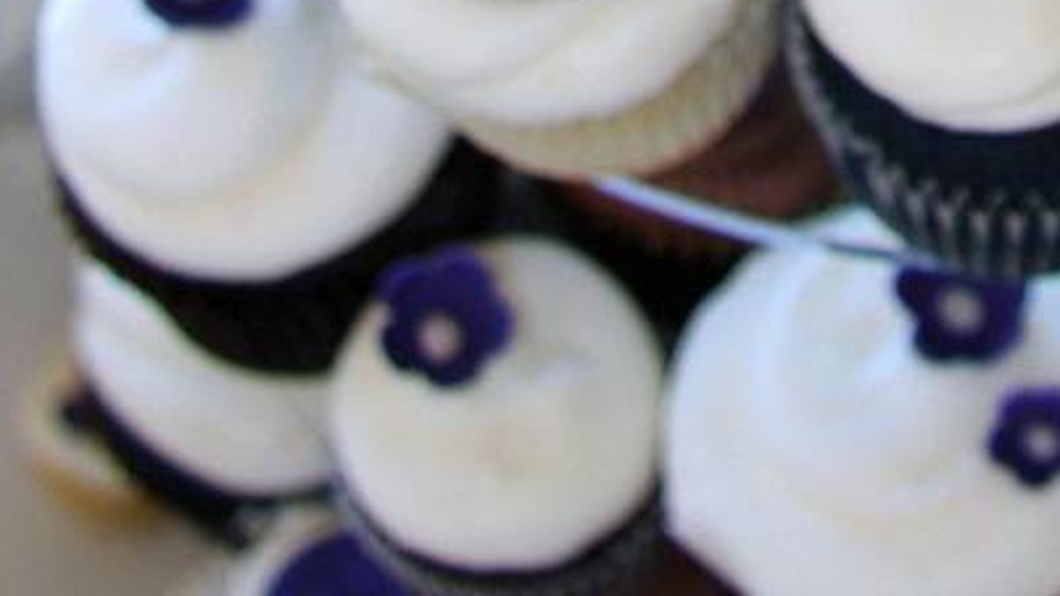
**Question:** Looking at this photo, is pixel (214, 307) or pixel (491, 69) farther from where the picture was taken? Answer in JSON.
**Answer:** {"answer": "pixel (214, 307)"}

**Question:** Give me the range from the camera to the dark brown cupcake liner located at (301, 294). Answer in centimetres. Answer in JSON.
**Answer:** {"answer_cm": 64.3}

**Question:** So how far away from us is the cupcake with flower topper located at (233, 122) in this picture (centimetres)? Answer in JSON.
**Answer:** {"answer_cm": 62.6}

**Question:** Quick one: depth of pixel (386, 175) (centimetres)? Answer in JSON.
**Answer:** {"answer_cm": 63.7}

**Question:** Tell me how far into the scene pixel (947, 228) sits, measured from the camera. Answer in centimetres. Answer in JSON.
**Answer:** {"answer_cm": 57.0}

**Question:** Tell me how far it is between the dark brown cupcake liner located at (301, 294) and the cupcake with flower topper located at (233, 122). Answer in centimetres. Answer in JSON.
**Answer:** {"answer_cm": 3.3}

